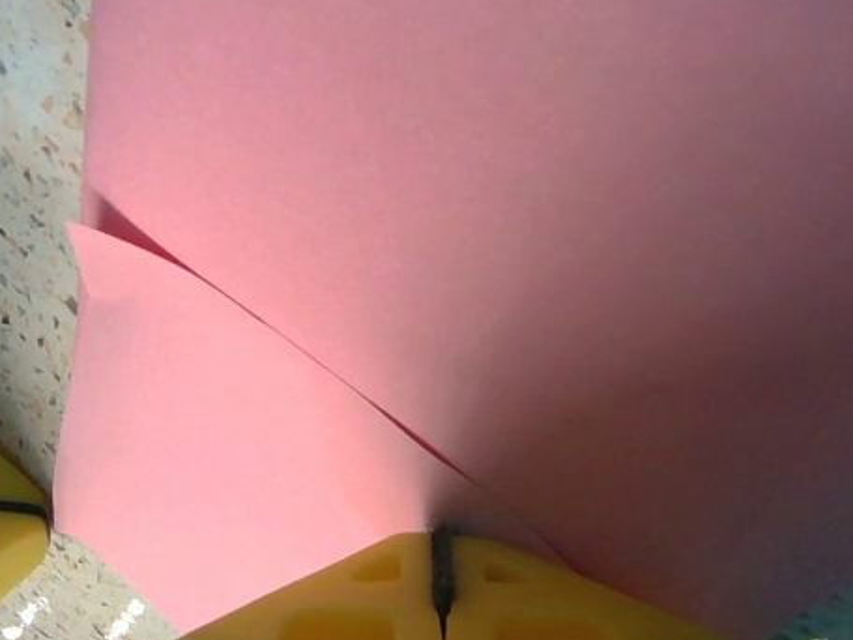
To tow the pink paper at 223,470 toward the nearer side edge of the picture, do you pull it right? no
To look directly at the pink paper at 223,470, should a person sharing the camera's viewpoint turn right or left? left
